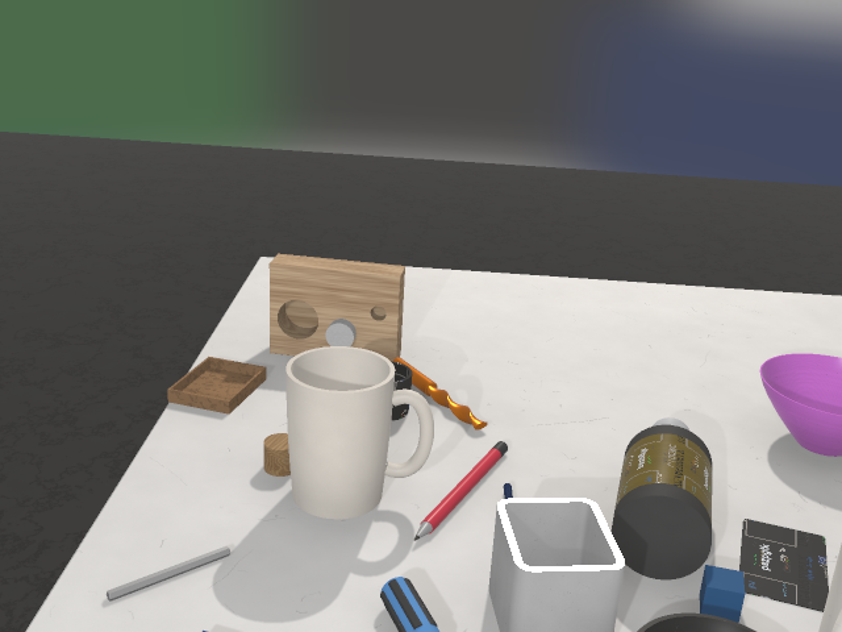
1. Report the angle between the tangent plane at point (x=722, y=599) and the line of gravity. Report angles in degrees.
0 degrees
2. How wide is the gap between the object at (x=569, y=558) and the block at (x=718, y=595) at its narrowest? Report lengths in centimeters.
6.2 centimetres
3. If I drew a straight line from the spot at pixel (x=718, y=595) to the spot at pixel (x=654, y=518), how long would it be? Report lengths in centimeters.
5.7 centimetres
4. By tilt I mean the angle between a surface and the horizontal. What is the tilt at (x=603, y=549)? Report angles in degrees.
89 degrees
